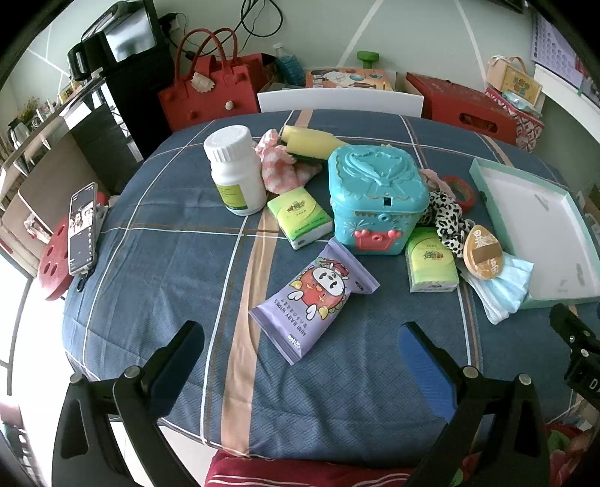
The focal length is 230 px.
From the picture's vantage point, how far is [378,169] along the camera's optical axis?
167 millimetres

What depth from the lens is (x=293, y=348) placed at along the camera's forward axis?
0.583 ft

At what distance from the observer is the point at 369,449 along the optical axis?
12.6cm

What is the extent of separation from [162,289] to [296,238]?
16.0cm

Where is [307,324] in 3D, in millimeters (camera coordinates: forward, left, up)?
(177, -7, -53)

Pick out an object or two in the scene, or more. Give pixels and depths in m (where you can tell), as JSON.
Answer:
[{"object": "table", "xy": [150, 262], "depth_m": 0.248}, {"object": "wipes", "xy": [312, 300], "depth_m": 0.185}, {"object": "phone", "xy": [83, 229]}, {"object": "cloth", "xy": [281, 165], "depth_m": 0.247}, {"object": "hard teal box", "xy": [374, 194], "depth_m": 0.156}]

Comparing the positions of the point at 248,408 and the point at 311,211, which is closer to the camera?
the point at 248,408

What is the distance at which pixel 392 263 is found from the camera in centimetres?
21.5

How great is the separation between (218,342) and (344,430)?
0.133 m

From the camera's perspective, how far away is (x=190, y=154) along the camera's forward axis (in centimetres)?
37.1

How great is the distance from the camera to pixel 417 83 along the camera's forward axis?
1.582 ft

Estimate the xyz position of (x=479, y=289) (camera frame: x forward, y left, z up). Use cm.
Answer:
(17.0, -17.4, -3.0)

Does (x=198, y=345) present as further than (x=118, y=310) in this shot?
No

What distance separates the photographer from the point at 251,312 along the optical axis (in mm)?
198

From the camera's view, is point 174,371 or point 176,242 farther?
point 176,242

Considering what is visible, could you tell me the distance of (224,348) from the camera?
18.8 centimetres

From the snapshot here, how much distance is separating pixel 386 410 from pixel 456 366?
0.113m

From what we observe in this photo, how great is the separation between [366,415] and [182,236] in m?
0.278
